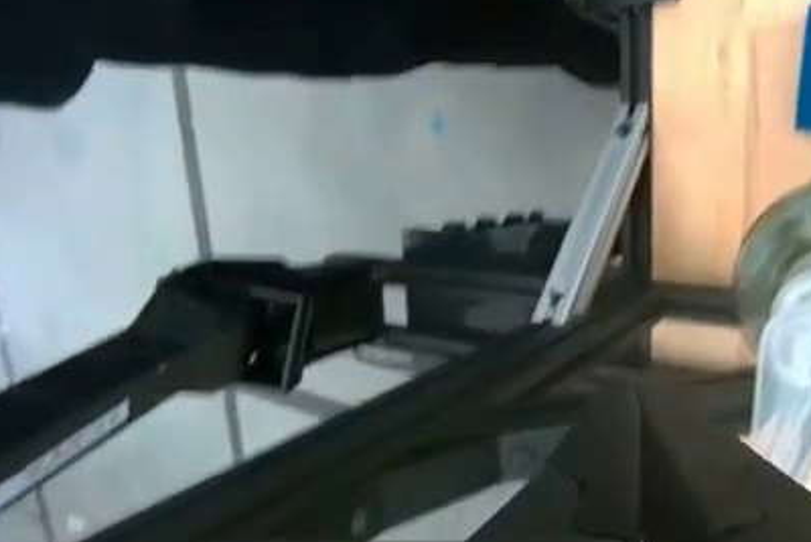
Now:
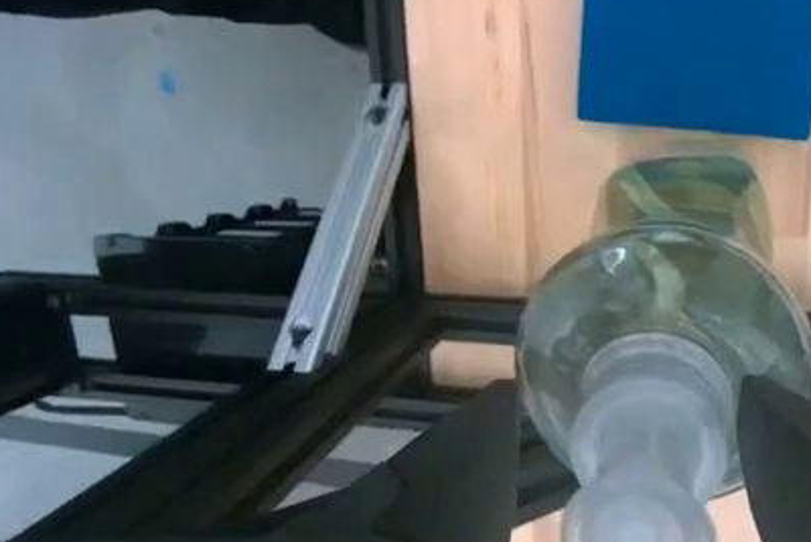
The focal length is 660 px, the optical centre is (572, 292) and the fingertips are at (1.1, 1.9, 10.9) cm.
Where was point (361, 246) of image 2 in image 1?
[606, 232]
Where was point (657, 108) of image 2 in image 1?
out of view
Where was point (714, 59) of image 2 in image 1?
out of view
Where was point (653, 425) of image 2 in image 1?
out of view
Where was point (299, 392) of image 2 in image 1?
[551, 339]
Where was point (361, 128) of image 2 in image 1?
[610, 141]
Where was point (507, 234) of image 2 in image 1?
[725, 228]
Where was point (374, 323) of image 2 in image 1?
[607, 302]
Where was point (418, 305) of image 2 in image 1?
[645, 288]
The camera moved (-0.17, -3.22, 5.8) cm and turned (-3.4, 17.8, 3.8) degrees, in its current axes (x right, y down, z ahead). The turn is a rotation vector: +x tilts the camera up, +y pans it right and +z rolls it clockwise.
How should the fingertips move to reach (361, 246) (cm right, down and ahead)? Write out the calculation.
Same point in image 1: (606, 232)
Lens distortion: small
Without the rotation = (606, 232) rotated by (3.4, -17.8, -3.8) degrees = (391, 194)
Parallax in y = 194 - 246 = -52 px
Pixels from centre = 194 - 292 = -98 px
Depth = (focal length * move down - pixels from centre * move ahead) / parallax = (660 * (-3.22) - (-98) * 5.8) / (-52) = (-2125.2 - (-568.4)) / (-52) = -1556.8 / (-52) = 29.9 cm
Right of the camera = (x - centre x) * depth / focal length = (361 - 572) * 29.9 / 660 = -9.6 cm
Down from the camera = (y - centre y) * depth / focal length = (246 - 292) * 29.9 / 660 = -2.1 cm
From the fingertips = (right, down, depth) - fingertips = (-9.6, -2.1, 29.9) - (1.1, 1.9, 10.9) = (-10.7, -4.0, 19.0) cm
Between the fingers? no
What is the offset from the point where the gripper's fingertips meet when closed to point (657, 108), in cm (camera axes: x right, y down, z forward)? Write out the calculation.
Same point in image 1: out of view, so can't triangulate
Depth by eye ~ 29.4 cm
Right of the camera = (x - centre x) * depth / focal length = (657 - 572) * 29.4 / 660 = 3.8 cm
Down from the camera = (y - centre y) * depth / focal length = (108 - 292) * 29.4 / 660 = -8.2 cm
From the fingertips = (right, down, depth) - fingertips = (3.8, -8.2, 29.4) - (1.1, 1.9, 10.9) = (2.7, -10.1, 18.5) cm
Between the fingers? no
